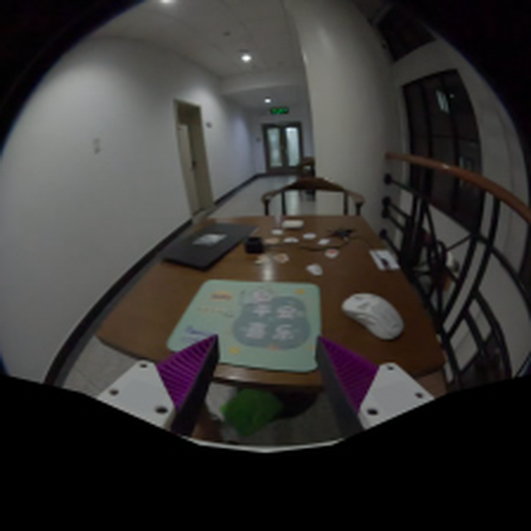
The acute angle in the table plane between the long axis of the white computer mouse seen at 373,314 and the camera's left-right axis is 53 degrees.
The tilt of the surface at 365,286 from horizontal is 0 degrees.
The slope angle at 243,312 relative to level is 1 degree.
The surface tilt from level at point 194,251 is 1 degree.
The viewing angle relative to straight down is 59 degrees.
